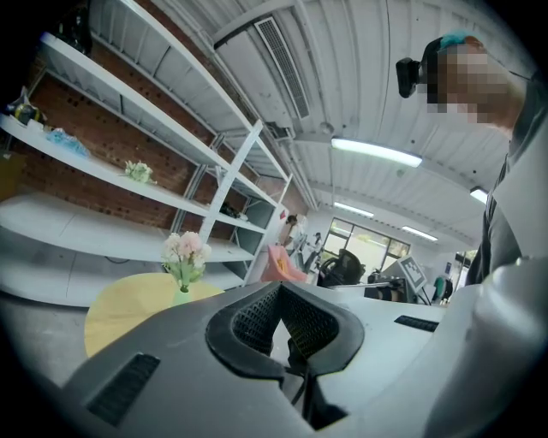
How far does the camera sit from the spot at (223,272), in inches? 70.3 inches
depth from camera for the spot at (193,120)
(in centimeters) 105.8 centimeters
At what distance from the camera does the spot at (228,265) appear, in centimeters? 200.2 centimeters
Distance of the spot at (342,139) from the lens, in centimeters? 141.5 centimeters
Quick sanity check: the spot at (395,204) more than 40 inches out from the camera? yes
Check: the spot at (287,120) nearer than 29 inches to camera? no
